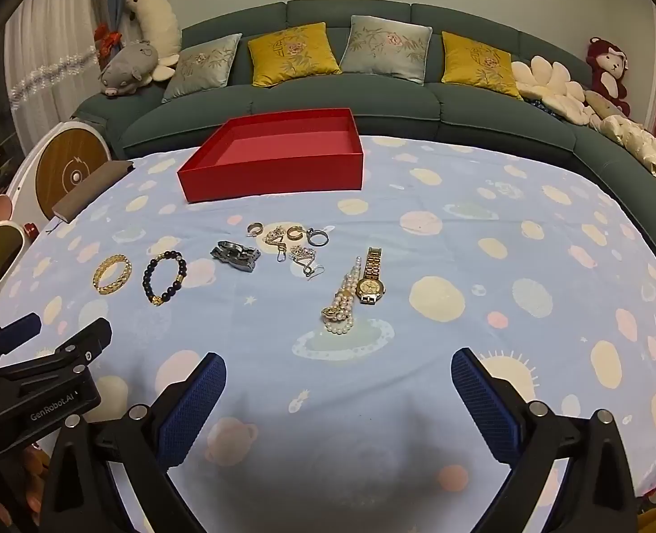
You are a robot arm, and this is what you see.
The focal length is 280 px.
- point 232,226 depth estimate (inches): 12
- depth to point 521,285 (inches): 9
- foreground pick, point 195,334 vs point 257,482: point 257,482
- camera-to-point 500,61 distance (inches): 36
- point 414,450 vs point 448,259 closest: point 414,450
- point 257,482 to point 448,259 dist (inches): 10
